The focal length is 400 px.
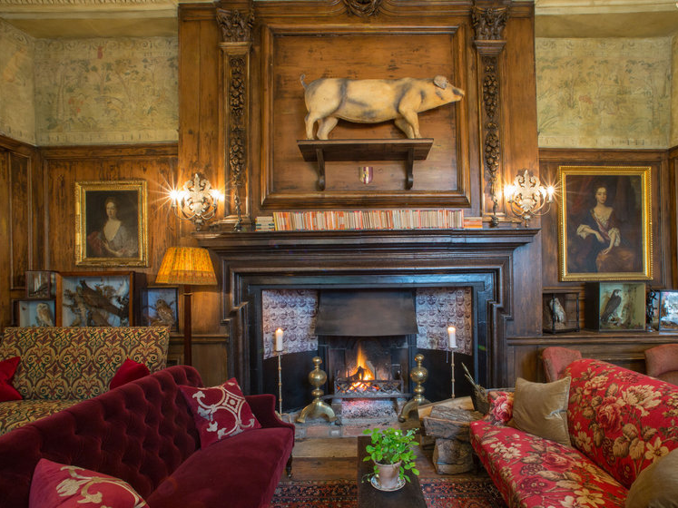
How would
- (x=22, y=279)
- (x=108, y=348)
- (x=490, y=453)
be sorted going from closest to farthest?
1. (x=490, y=453)
2. (x=108, y=348)
3. (x=22, y=279)

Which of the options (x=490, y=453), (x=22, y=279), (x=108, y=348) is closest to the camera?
(x=490, y=453)

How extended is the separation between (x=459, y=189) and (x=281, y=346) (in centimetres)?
219

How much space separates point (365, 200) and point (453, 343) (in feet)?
5.10

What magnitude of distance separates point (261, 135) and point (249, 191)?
538mm

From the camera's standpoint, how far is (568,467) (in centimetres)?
195

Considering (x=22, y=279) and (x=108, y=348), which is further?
(x=22, y=279)

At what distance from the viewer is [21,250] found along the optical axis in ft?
13.4

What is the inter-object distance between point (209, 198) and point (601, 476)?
3.39m

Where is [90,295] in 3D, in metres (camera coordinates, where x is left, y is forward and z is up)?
(2.37, 3.98, -0.39)

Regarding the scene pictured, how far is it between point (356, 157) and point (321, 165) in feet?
1.12

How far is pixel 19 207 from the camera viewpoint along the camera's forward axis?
4.09 meters

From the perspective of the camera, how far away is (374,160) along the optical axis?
3.72 m

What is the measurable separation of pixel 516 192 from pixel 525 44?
139 cm

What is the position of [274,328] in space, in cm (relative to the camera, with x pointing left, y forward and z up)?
(62, 393, -73)

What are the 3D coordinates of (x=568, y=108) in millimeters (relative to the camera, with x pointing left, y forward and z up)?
(-2401, 4030, 1522)

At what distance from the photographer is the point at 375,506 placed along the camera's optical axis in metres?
1.77

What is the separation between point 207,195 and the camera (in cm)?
364

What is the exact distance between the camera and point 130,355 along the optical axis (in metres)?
3.36

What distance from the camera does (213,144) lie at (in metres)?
3.70

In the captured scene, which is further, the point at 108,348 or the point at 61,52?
the point at 61,52

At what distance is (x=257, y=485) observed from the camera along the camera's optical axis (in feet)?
6.43

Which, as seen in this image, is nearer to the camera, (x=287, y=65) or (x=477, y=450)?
(x=477, y=450)
